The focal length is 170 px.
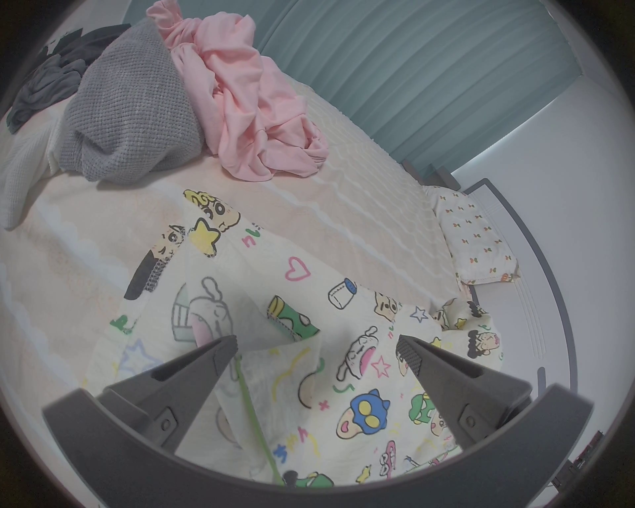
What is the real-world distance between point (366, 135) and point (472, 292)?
3.341 ft

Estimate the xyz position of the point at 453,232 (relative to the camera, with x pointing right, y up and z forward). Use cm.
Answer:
(65.2, 10.2, 68.0)

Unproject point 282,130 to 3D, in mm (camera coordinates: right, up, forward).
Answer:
(-40, 147, 175)

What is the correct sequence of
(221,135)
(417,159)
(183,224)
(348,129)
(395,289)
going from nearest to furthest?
(183,224) < (221,135) < (395,289) < (348,129) < (417,159)

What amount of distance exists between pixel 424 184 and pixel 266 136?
1.43 meters

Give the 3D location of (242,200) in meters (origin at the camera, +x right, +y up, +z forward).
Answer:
(-0.071, 0.051, 0.152)

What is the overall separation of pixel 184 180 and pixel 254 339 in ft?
0.47

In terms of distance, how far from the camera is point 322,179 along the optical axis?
256 millimetres

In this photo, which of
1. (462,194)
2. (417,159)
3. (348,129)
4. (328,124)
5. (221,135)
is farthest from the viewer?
(417,159)

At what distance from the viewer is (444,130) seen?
92.8 cm

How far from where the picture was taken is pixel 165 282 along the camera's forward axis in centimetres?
8.3

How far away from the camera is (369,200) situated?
32.8 centimetres

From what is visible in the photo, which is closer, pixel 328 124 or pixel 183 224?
pixel 183 224

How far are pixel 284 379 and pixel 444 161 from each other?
176.5 cm

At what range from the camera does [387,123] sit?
38.80 inches

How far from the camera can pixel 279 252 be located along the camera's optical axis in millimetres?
142

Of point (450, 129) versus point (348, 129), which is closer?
point (348, 129)

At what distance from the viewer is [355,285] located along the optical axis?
0.18 meters

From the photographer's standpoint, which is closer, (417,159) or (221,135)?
(221,135)

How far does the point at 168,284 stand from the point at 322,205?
0.19 meters

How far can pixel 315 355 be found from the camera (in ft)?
0.40

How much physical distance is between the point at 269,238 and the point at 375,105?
1.32 m

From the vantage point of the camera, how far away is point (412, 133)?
1.01 meters
